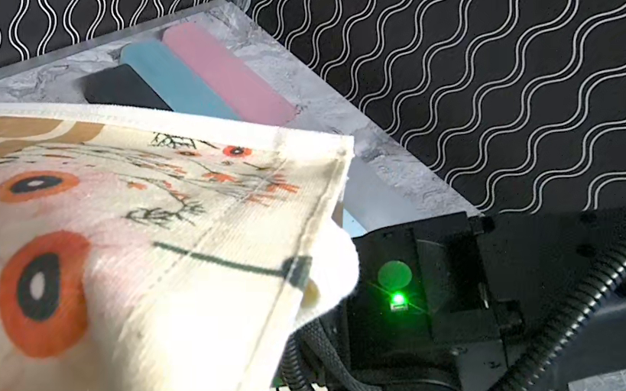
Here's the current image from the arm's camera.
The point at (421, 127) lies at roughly 817 millimetres from the camera.
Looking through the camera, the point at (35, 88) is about 556 millimetres away.
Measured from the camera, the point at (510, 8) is 701 millimetres away.
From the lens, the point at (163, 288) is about 106 millimetres away.
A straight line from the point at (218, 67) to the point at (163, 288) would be 643 millimetres long.
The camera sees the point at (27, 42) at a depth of 594 millimetres.
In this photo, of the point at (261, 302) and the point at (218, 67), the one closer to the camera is the point at (261, 302).
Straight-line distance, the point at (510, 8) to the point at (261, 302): 672 millimetres.
